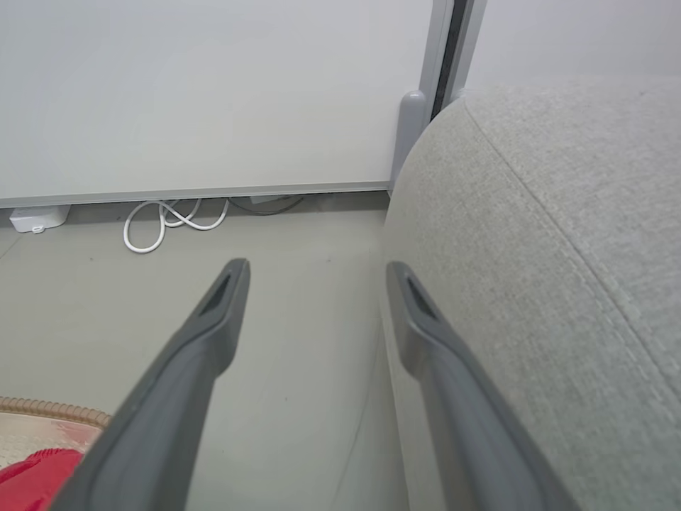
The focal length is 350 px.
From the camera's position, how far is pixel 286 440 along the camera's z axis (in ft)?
1.304

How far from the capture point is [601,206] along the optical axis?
153 millimetres

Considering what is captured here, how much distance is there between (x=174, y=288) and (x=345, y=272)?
0.931 ft

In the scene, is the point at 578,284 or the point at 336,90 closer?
the point at 578,284

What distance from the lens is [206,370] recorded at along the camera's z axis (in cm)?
7.5

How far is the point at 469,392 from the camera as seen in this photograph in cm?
6.6

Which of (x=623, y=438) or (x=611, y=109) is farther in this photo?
(x=611, y=109)

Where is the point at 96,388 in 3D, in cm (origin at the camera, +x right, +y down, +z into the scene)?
(-31.9, 17.4, 42.8)

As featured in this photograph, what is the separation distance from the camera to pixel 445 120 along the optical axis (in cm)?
28.4

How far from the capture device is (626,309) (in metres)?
0.122

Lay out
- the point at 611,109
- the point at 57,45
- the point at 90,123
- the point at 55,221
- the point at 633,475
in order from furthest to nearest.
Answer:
the point at 55,221 → the point at 90,123 → the point at 57,45 → the point at 611,109 → the point at 633,475

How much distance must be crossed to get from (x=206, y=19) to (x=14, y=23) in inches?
10.09

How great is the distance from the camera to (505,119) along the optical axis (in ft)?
0.758

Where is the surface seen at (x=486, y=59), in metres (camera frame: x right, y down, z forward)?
(0.218, -0.294, 0.523)

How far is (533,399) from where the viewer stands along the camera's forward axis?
13.3cm

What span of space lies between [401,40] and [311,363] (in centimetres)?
47.0

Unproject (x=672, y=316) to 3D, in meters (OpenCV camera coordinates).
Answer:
(0.107, 0.020, 0.113)

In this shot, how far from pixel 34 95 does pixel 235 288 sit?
62.8 cm

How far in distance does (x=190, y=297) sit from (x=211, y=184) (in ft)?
0.686

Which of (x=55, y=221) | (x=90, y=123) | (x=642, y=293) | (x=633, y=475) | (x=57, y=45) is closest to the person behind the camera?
(x=633, y=475)

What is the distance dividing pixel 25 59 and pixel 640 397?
0.706 meters

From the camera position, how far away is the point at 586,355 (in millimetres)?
123
